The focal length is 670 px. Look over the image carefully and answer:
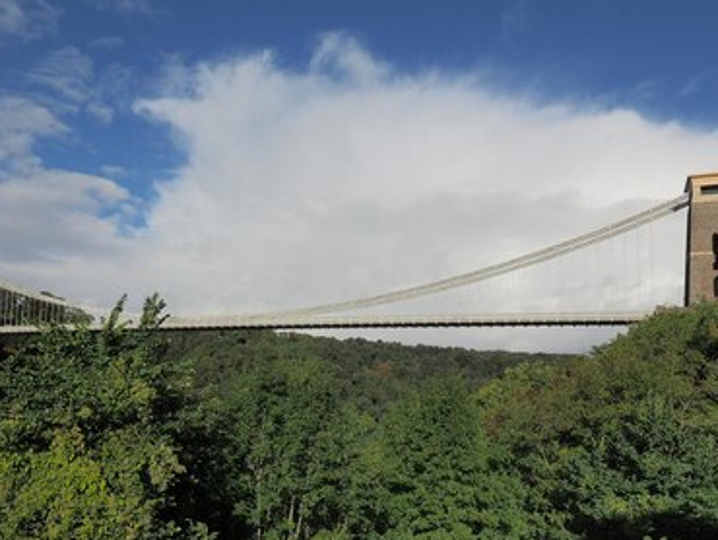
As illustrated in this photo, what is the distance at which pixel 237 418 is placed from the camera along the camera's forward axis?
1985 centimetres

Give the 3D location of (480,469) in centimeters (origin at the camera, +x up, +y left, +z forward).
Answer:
(-558, -339, 1843)

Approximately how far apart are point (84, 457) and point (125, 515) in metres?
0.95

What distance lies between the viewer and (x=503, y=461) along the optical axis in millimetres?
20553

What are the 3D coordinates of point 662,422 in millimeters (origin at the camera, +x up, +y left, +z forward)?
(-3865, -7638, 16808)

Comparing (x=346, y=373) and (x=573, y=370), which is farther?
(x=346, y=373)

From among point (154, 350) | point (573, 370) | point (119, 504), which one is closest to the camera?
point (119, 504)

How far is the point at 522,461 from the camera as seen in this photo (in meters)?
22.5

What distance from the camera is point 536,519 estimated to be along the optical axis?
62.9ft

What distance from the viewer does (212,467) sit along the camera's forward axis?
49.4 feet

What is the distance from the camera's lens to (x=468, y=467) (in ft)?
59.6

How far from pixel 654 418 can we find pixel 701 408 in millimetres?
5449

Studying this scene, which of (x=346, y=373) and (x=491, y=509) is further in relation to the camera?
(x=346, y=373)

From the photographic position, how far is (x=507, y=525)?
18.7 metres

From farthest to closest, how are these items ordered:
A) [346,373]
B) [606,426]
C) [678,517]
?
1. [346,373]
2. [606,426]
3. [678,517]

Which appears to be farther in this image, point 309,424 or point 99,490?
point 309,424

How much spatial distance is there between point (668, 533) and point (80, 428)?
12949 millimetres

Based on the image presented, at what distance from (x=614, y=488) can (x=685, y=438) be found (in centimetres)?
216

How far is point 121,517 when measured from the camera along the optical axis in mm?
7063

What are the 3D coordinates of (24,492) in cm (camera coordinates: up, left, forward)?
(-245, 369, 714)

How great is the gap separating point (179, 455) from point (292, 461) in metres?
7.38

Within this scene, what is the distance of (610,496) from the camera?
1614 centimetres

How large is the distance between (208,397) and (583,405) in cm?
1545
